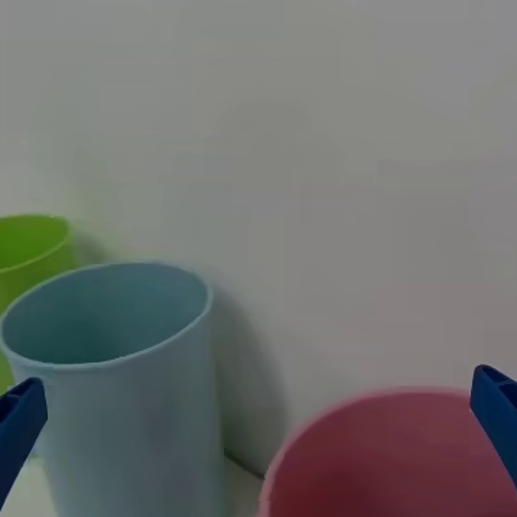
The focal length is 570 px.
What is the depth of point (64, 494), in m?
0.443
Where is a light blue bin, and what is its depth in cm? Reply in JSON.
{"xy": [130, 446], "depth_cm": 40.9}
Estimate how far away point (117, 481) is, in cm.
41.9
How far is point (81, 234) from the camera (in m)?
0.658
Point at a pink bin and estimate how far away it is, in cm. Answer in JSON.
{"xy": [412, 501], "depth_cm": 34.1}
